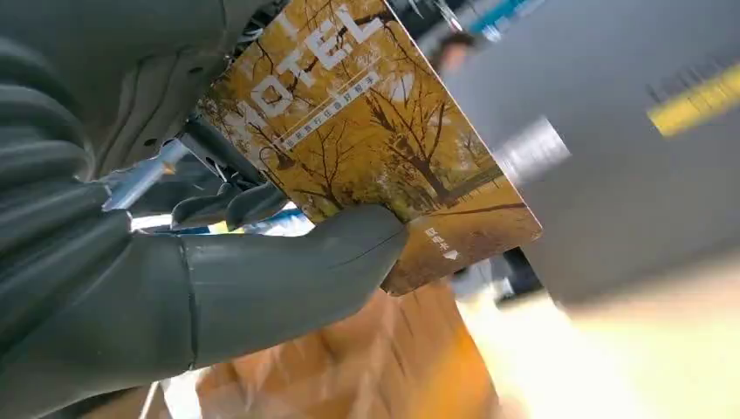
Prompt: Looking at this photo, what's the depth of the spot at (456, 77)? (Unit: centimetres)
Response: 35.0cm

